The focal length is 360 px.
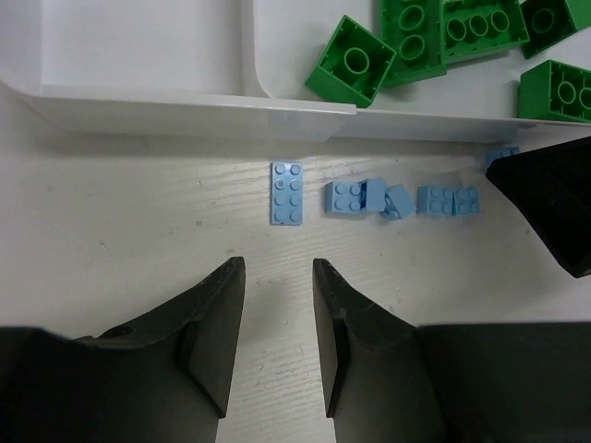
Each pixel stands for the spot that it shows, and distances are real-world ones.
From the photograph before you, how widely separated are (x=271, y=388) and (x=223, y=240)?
0.076 metres

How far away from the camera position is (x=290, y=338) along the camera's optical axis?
181 mm

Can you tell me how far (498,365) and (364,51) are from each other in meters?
0.178

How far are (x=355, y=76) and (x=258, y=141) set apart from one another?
5.7 cm

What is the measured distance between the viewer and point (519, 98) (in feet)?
0.720

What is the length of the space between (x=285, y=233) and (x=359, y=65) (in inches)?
3.56

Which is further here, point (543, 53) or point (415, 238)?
point (543, 53)

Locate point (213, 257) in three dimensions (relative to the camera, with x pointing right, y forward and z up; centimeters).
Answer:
(-4.0, 17.4, -1.5)

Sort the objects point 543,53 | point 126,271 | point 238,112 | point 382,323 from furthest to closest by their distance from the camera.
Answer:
point 543,53 → point 126,271 → point 238,112 → point 382,323

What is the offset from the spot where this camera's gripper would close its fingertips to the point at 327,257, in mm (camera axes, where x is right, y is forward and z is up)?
(21, 39, 0)

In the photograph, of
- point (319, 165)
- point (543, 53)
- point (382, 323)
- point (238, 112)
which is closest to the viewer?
point (382, 323)

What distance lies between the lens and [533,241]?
0.735 ft

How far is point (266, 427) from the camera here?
17.6 centimetres

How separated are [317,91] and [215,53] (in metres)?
0.054

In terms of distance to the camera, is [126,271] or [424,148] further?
[424,148]

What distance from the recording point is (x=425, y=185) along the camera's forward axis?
200 mm

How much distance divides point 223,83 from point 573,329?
17.6 cm

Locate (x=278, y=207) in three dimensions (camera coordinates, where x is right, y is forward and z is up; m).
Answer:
(-0.010, 0.182, 0.010)

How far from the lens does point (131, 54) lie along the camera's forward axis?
6.60 inches

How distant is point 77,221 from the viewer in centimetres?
16.0

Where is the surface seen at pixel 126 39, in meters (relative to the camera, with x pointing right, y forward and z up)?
(-0.080, 0.167, 0.088)

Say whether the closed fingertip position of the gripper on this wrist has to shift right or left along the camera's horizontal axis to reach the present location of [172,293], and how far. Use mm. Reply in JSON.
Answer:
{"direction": "left", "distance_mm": 53}

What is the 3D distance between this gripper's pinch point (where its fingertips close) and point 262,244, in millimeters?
34

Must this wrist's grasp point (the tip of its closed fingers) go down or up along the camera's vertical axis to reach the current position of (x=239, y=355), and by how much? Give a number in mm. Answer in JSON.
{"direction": "down", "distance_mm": 46}

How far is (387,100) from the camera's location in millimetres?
199

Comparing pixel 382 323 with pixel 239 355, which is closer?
pixel 382 323

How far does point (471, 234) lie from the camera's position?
0.212 metres
